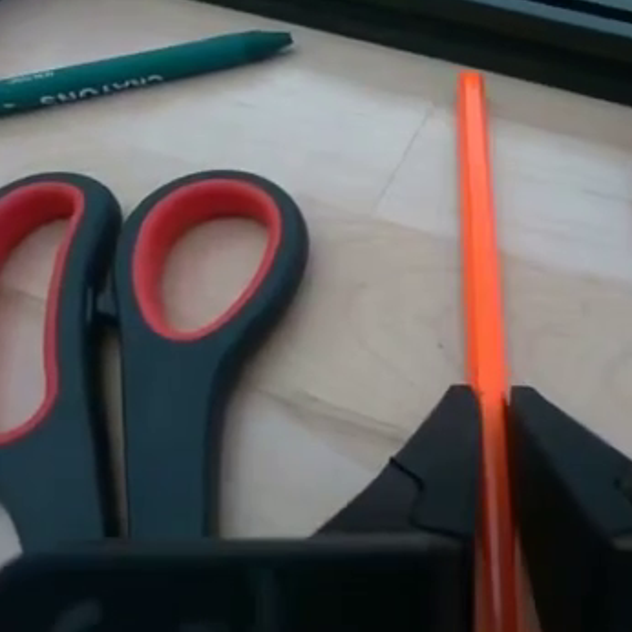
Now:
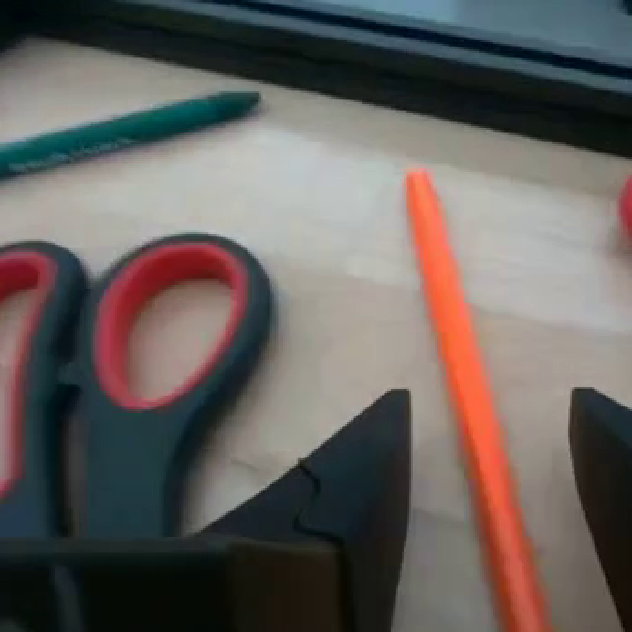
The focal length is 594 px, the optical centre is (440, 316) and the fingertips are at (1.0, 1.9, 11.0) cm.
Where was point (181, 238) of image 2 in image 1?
[215, 174]
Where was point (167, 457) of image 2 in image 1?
[207, 390]
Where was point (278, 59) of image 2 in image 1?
out of view
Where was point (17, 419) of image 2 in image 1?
[53, 346]
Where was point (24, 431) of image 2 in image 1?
[62, 359]
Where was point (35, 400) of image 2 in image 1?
[71, 329]
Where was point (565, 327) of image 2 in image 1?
[597, 280]
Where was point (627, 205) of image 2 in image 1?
out of view
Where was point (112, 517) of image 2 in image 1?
[153, 446]
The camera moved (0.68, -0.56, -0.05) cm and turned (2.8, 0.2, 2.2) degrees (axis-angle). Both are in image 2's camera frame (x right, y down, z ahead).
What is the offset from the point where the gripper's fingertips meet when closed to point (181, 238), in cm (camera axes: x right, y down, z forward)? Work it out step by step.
In image 1: (215, 174)
Lens distortion: small
Without the rotation = (215, 174) rotated by (-2.8, -0.2, -2.2) degrees = (210, 213)
Parallax in x = 210 - 181 = 29 px
Pixels from centre = 210 - 440 = -230 px
Depth = (focal length · move right - pixels from centre · move ahead) / parallax = (594 · 0.68 - (-230) · (-0.05)) / 29 = (403.92 - 11.5) / 29 = 392.42 / 29 = 13.5 cm
Right of the camera = (x - centre x) · depth / focal length = (181 - 440) · 13.5 / 594 = -5.9 cm
Down from the camera = (y - centre y) · depth / focal length = (238 - 316) · 13.5 / 594 = -1.8 cm
From the fingertips = (right, down, depth) - fingertips = (-5.9, -1.8, 13.5) - (1.0, 1.9, 11.0) = (-6.9, -3.7, 2.5) cm
Between the fingers? no
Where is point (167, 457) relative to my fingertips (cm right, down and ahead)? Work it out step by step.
In image 1: (207, 390)
Lens distortion: small
Without the rotation = (207, 390) rotated by (-2.8, -0.2, -2.2) degrees = (206, 429)
Parallax in x = 206 - 167 = 39 px
Pixels from centre = 206 - 440 = -234 px
Depth = (focal length · move right - pixels from centre · move ahead) / parallax = (594 · 0.68 - (-234) · (-0.05)) / 39 = (403.92 - 11.7) / 39 = 392.22 / 39 = 10.1 cm
Right of the camera = (x - centre x) · depth / focal length = (167 - 440) · 10.1 / 594 = -4.6 cm
Down from the camera = (y - centre y) · depth / focal length = (457 - 316) · 10.1 / 594 = 2.4 cm
From the fingertips = (right, down, depth) - fingertips = (-4.6, 2.4, 10.1) - (1.0, 1.9, 11.0) = (-5.6, 0.5, -0.9) cm
Between the fingers? no
